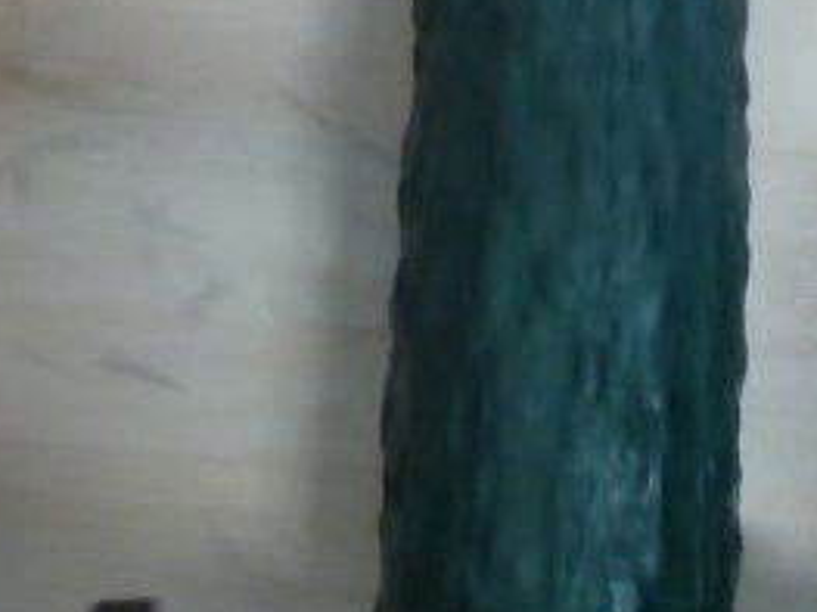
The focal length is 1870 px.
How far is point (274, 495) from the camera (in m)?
0.231
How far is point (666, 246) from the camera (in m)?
0.193
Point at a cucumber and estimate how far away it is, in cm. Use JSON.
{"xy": [566, 299], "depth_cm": 19.2}
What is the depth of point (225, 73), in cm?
23.0
